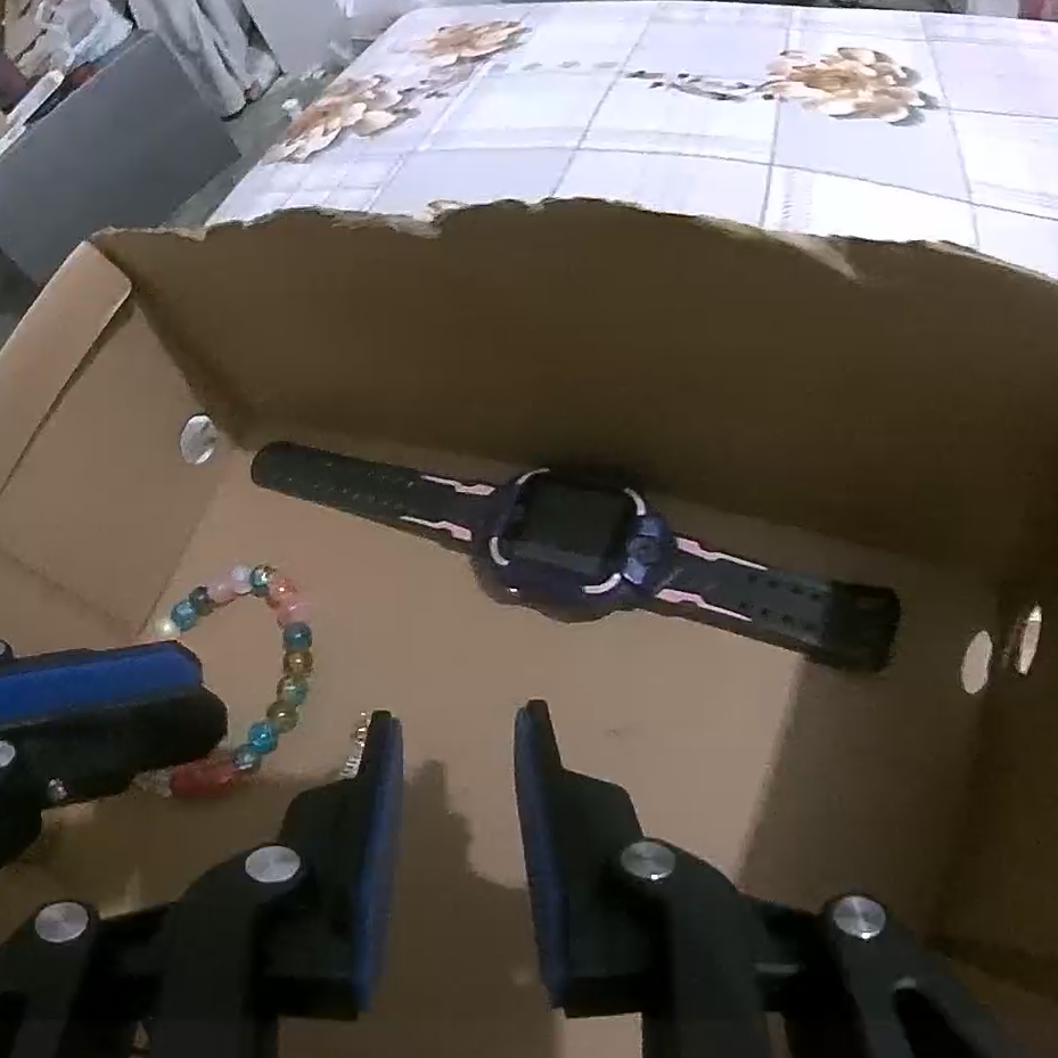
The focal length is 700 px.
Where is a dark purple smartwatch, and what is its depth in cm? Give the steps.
Location: (576, 546)
Edges: (559, 612), (590, 478)
Apparent size = sqrt((590 - 559)**2 + (612 - 478)**2) = 138 px
True size ~ 4.0 cm
Depth = focal length * true size / apparent size = 700 * 4.0 / 138 = 20.3 cm
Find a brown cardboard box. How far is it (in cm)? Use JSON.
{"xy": [950, 427], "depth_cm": 12.2}
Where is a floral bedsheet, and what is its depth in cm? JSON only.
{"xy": [685, 93], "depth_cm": 30.6}
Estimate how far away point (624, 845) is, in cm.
8.3
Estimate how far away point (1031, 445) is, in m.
0.111
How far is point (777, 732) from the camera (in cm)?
17.0
